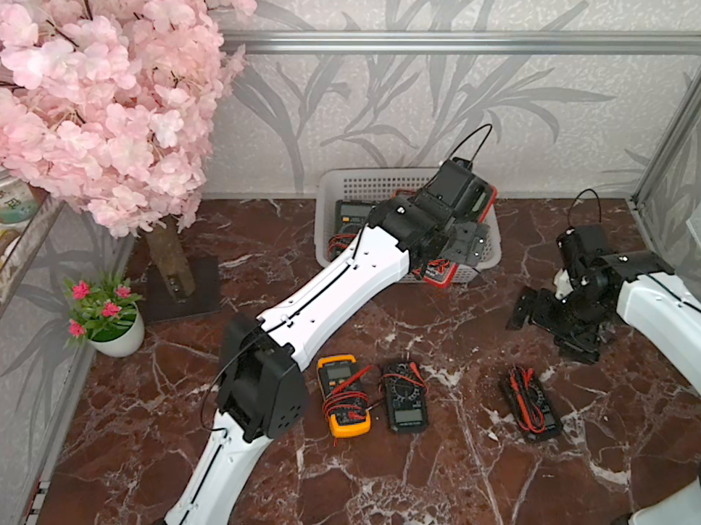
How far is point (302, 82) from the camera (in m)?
1.050
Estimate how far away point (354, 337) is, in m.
1.006
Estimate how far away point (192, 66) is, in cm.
72.4
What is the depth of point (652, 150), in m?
1.181
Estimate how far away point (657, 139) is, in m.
1.159
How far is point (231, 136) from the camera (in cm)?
114.5
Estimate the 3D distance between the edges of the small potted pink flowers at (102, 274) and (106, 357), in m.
0.146
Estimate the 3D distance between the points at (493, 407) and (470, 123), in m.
0.579
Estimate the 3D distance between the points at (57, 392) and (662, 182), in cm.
131.9
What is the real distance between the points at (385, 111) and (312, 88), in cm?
15.6
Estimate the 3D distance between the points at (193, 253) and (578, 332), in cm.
77.7
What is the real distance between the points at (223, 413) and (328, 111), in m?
0.695
